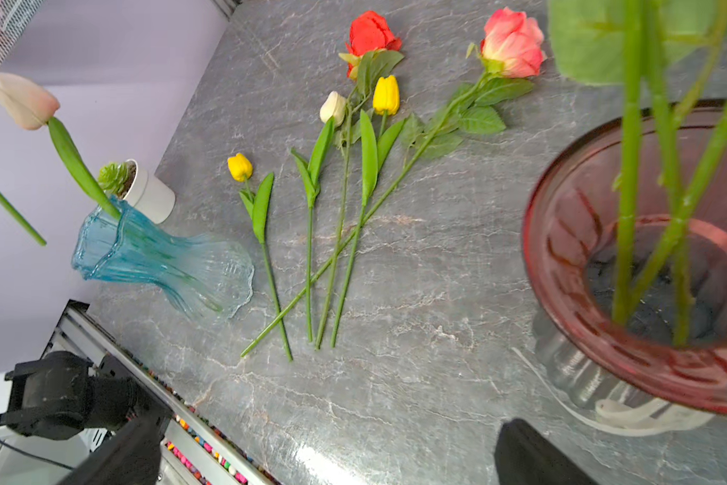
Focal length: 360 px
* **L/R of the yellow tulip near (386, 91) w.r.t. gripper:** right
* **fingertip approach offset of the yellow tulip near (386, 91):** 42.2 centimetres
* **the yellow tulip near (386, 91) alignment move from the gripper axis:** right: 7.6 centimetres; up: 4.1 centimetres
